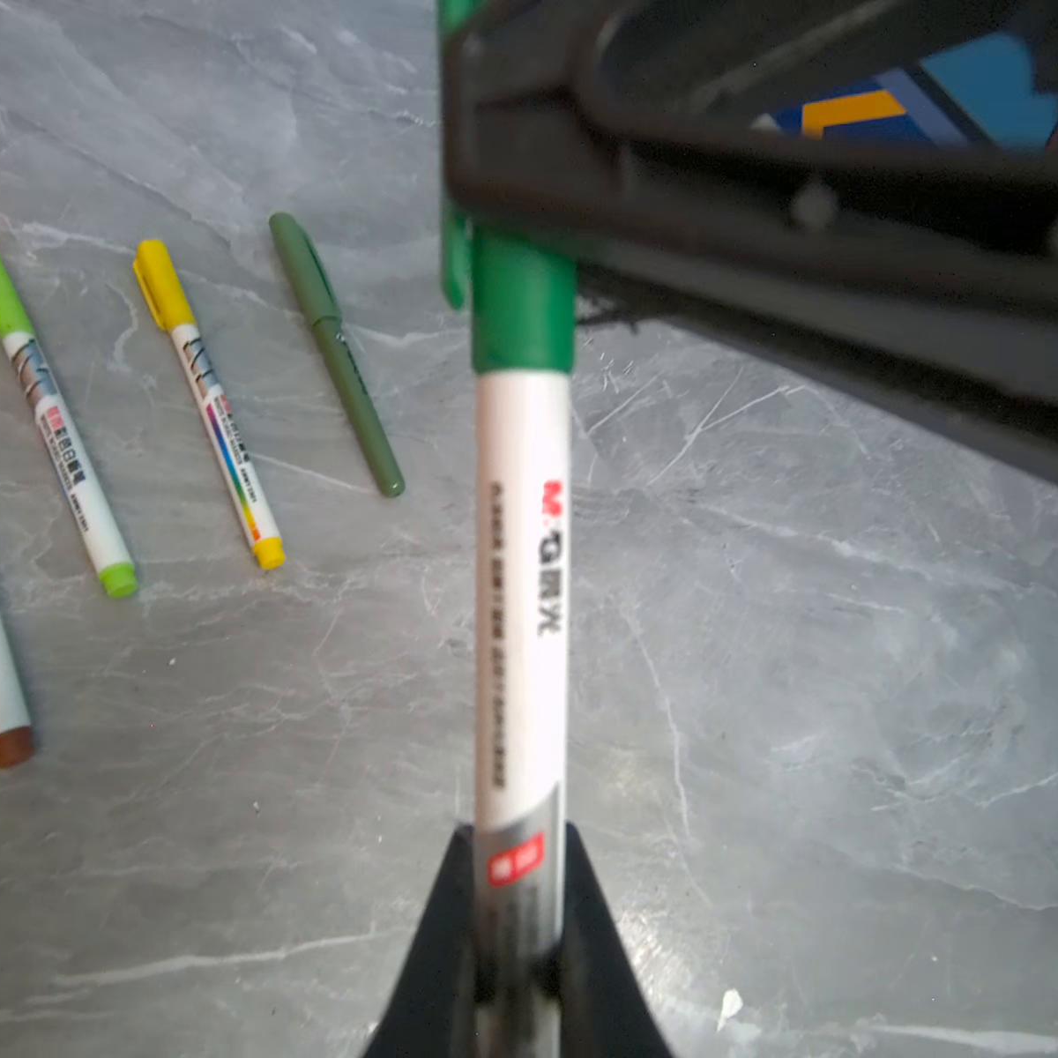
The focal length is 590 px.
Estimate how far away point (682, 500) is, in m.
0.300
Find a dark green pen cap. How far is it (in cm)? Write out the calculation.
Pixel: (522, 302)
Edge pixels: (471, 300), (575, 300)
Size in the image = 575 − 471 = 104 px
Actual size ≈ 1.0 cm
Depth = focal length × actual size / size in the image = 590 × 1.0 / 104 = 5.7 cm
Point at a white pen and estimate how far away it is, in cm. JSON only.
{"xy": [520, 549], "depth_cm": 6.0}
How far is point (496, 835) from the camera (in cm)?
6.5
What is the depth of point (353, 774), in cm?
19.9
